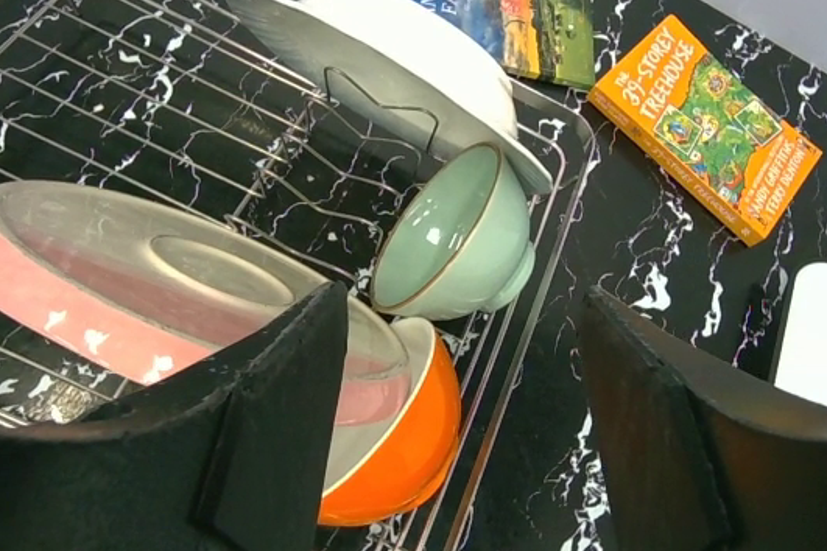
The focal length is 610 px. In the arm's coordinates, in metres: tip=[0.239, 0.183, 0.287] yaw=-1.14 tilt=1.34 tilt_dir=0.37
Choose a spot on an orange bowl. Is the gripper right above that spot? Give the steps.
Orange bowl: at (387, 467)
Going straight down, the gripper lands at: (392, 393)
Gap right in the picture ≈ 0.002 m
Gap up in the picture ≈ -0.026 m
Picture right, in the arm's axes = (cos(yaw), sin(yaw)) = (cos(-1.14), sin(-1.14)) = (0.418, -0.909)
Picture up, in the arm's axes = (-sin(yaw), cos(yaw)) = (0.909, 0.418)
Move = gap right × picture right + gap up × picture up = 0.002 × (0.418, -0.909) + (-0.026) × (0.909, 0.418) = (-0.023, -0.013) m
Target = tip + move = (0.239, 0.183) + (-0.023, -0.013) = (0.216, 0.170) m
Length of the move = √((-0.023)² + (-0.013)²) = 0.026 m
Lined up (within 0.02 m)? 0.026 ≥ 0.02, so no
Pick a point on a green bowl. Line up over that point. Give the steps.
Green bowl: at (455, 257)
Going straight down, the gripper lands at: (392, 393)
Gap right in the picture ≈ 0.034 m
Gap up in the picture ≈ 0.076 m
Picture right, in the arm's axes = (cos(yaw), sin(yaw)) = (cos(-1.14), sin(-1.14)) = (0.418, -0.909)
Picture up, in the arm's axes = (-sin(yaw), cos(yaw)) = (0.909, 0.418)
Move = gap right × picture right + gap up × picture up = 0.034 × (0.418, -0.909) + 0.076 × (0.909, 0.418) = (0.083, 0.001) m
Target = tip + move = (0.239, 0.183) + (0.083, 0.001) = (0.322, 0.184) m
Length of the move = √(0.083² + 0.001²) = 0.083 m
Lined up before moving (within 0.02 m)? 0.083 ≥ 0.02, so no
